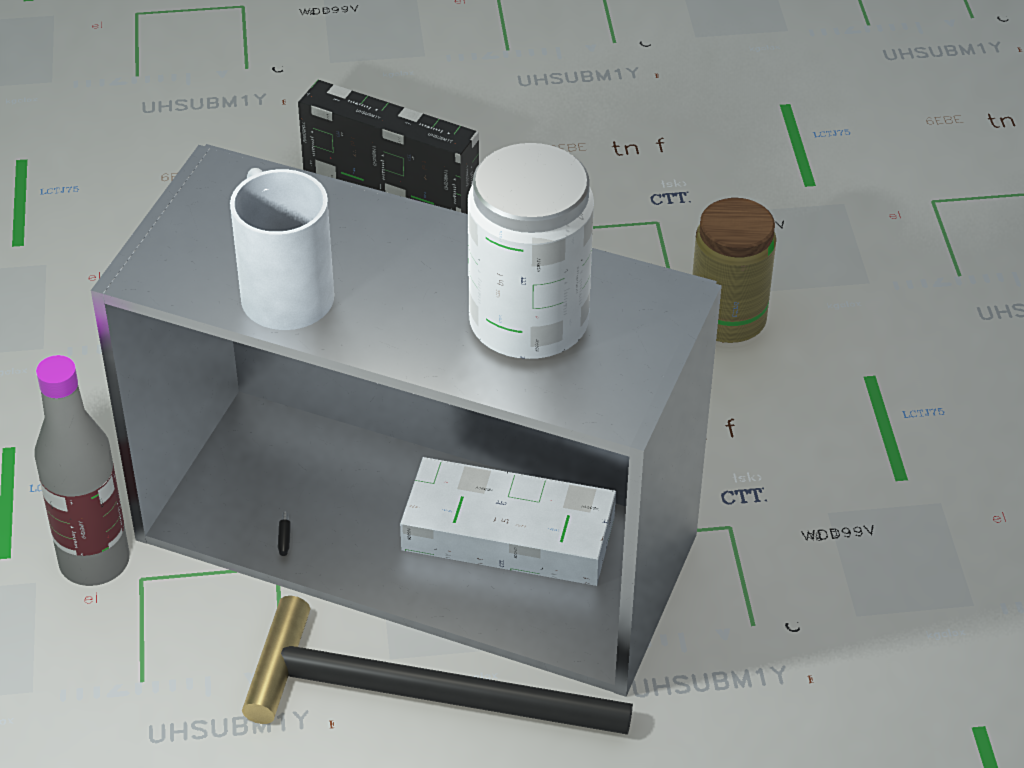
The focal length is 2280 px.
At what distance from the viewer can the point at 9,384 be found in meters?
2.07

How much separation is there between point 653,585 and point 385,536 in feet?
0.83

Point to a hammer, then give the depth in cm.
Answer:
(409,681), 181.6 cm

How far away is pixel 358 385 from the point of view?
1981mm

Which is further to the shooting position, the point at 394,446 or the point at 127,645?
the point at 394,446

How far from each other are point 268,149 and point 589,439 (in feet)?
2.54

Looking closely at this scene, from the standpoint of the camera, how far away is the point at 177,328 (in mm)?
1879

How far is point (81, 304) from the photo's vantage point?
213.9 cm

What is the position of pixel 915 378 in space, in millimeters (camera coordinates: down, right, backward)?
(-5, 367, -2079)

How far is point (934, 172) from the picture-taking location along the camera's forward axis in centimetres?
227.4

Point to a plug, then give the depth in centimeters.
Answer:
(284, 534), 192.3 centimeters

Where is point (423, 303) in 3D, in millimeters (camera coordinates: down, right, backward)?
(-61, -67, -1721)

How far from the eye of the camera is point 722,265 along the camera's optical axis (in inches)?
80.06

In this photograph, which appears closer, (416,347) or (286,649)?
(416,347)

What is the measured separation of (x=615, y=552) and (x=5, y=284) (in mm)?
656

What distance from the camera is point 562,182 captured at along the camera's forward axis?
1604 millimetres

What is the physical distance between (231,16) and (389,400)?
2.117ft

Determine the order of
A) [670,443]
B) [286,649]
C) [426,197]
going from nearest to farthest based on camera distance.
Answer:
[670,443] < [286,649] < [426,197]

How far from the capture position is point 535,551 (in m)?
1.88
